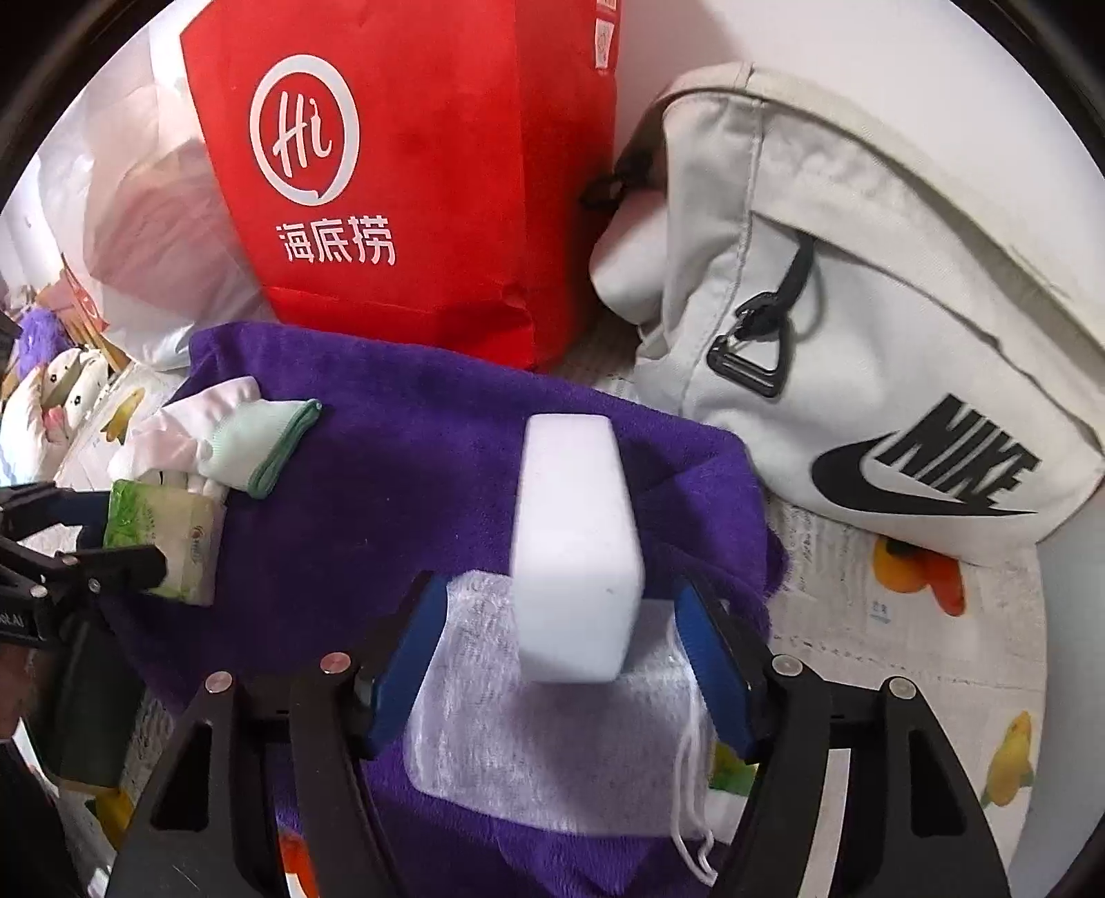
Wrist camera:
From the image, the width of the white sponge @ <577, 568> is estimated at 3.1 centimeters.
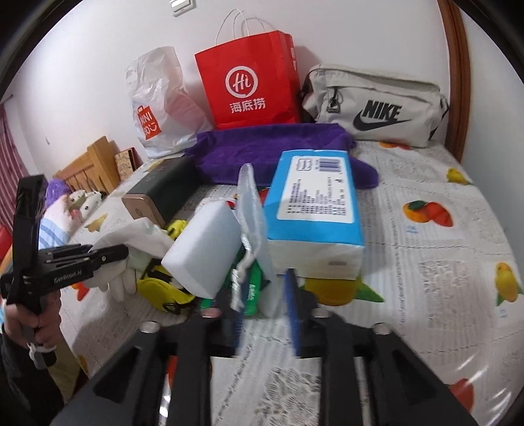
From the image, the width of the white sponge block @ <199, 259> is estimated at 4.9 centimeters.
